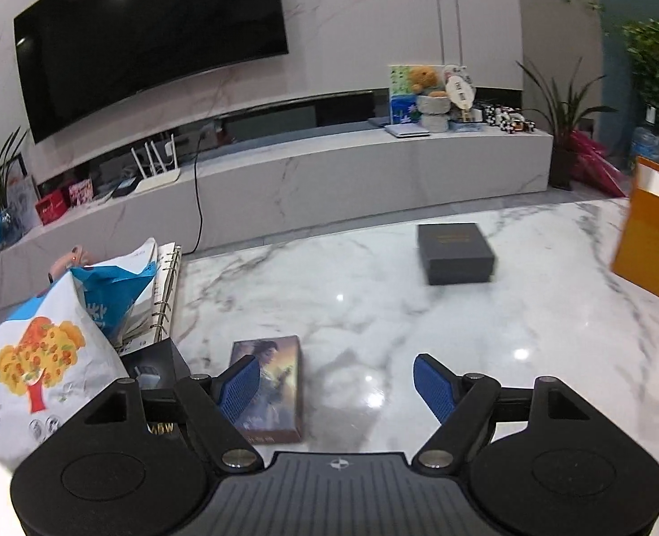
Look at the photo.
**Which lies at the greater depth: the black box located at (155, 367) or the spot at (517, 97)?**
The spot at (517, 97)

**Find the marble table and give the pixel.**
(382, 322)

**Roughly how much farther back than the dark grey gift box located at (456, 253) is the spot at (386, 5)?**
30.1 inches

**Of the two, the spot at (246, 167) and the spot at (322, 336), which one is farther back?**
The spot at (246, 167)

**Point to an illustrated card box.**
(274, 376)

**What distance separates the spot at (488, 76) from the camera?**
51.6 inches

